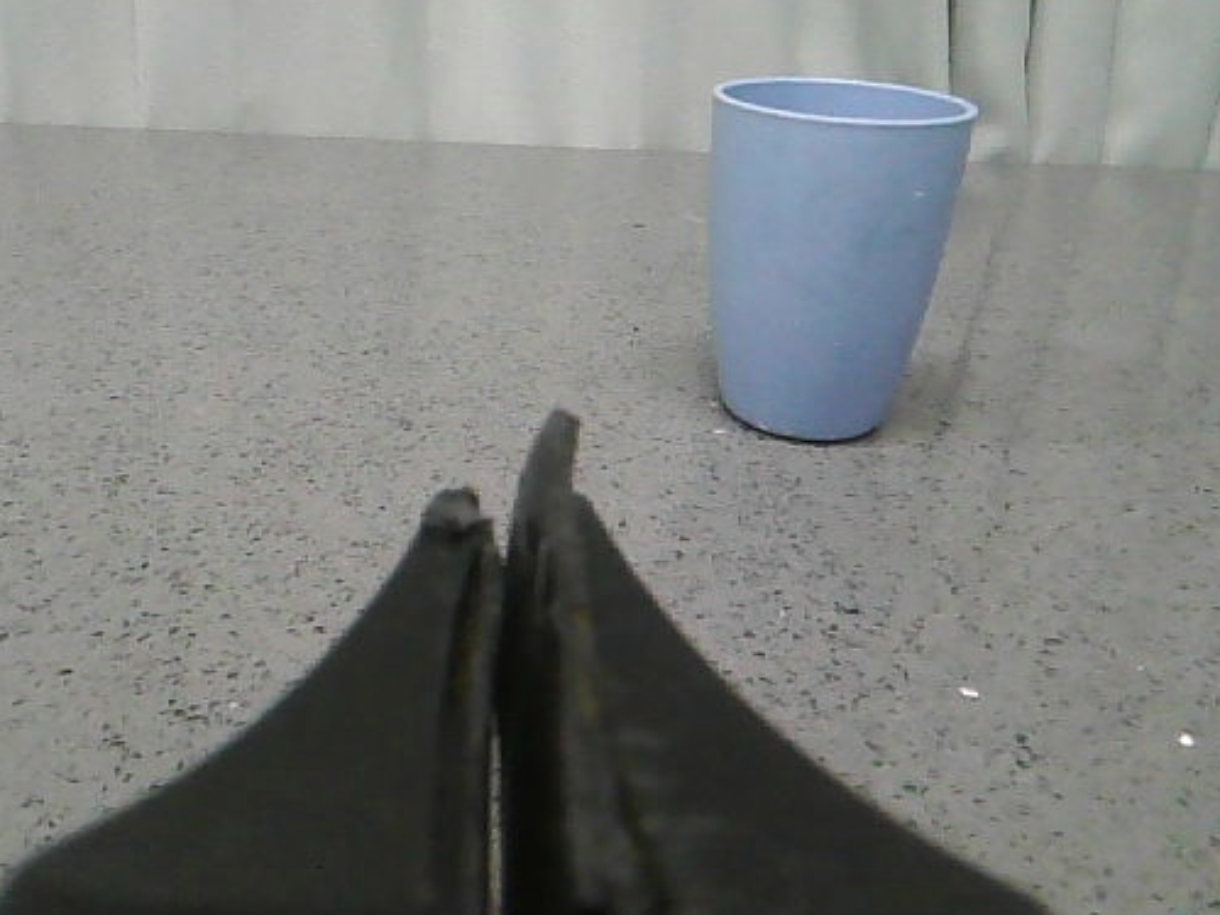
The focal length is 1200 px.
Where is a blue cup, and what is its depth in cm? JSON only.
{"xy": [832, 255], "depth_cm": 35.4}
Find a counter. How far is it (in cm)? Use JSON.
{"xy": [106, 458], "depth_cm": 35.4}
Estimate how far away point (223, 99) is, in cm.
77.8
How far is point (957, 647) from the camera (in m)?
0.285
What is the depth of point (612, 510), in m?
0.340
